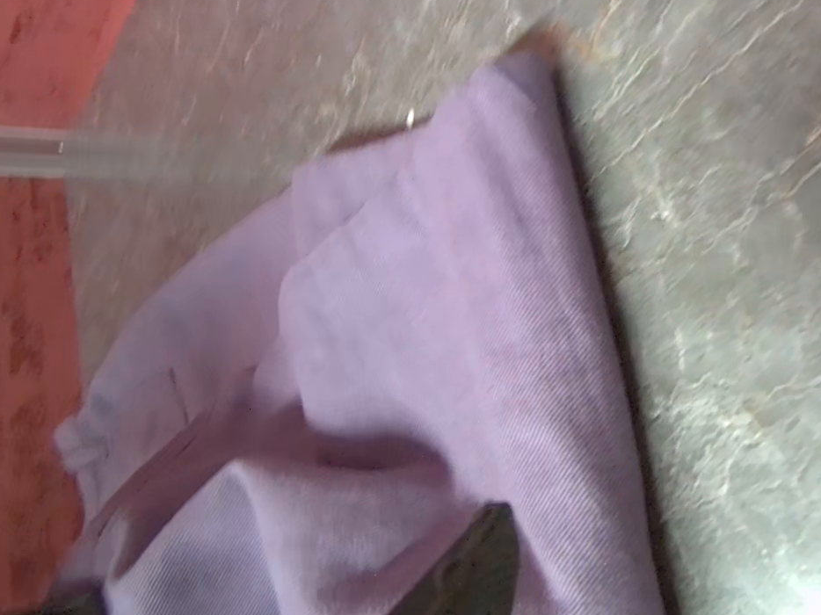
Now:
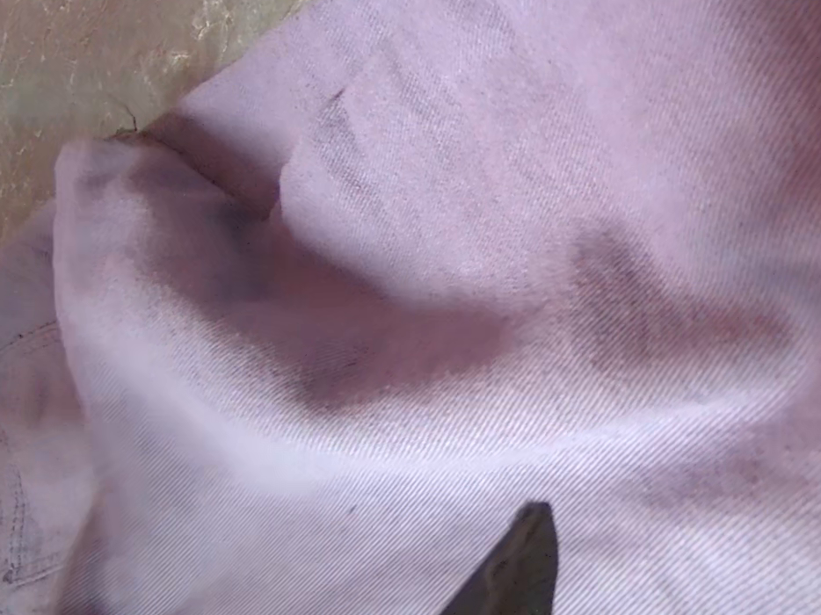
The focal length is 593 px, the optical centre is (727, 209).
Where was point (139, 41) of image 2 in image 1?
[298, 98]
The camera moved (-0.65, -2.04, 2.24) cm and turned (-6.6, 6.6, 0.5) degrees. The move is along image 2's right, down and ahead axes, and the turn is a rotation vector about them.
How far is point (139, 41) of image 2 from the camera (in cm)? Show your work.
In image 1: (298, 98)
Lens distortion: small, but non-square pixels can throw off triangulation
Depth: about 27.9 cm
